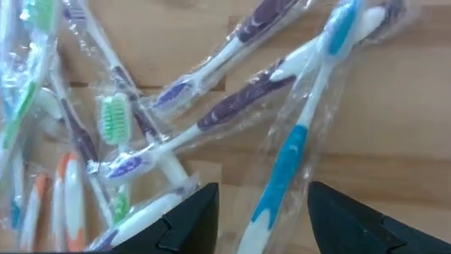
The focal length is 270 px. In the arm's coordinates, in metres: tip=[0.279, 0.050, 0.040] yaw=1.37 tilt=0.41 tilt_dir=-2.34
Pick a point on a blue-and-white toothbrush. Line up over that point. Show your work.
Blue-and-white toothbrush: pixel (289, 156)
Where the gripper would land: (289, 173)
Gap right in the picture ≈ -0.001 m
Gap up in the picture ≈ 0.009 m
Picture right, in the arm's axes = (cos(yaw), sin(yaw)) = (cos(1.37), sin(1.37)) = (0.199, 0.980)
Picture up, in the arm's axes = (-sin(yaw), cos(yaw)) = (-0.980, 0.199)
Move = gap right × picture right + gap up × picture up = -0.001 × (0.199, 0.980) + 0.009 × (-0.980, 0.199) = (-0.009, 0.001) m
New position = tip + move = (0.279, 0.050) + (-0.009, 0.001) = (0.270, 0.051) m
Distance to move = √((-0.009)² + 0.001²) = 0.009 m
Lined up before the move (within 0.02 m)? 0.009 < 0.02, so yes
